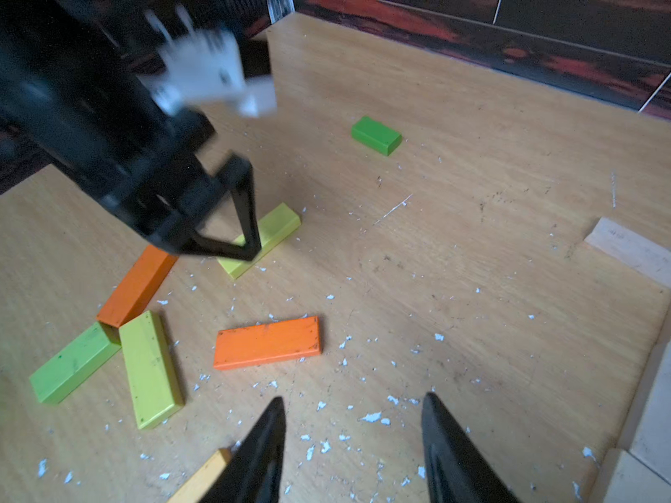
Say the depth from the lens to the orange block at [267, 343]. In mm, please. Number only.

242

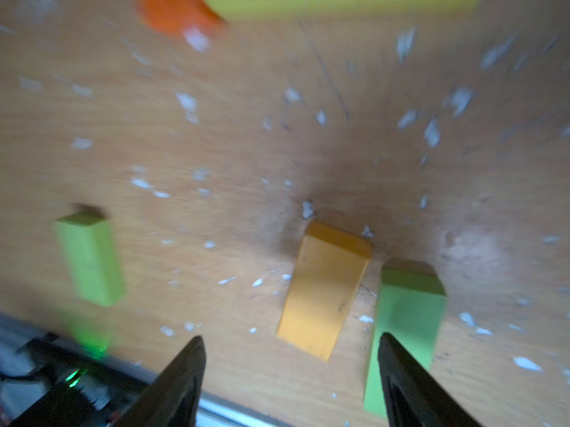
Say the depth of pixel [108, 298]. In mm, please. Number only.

173

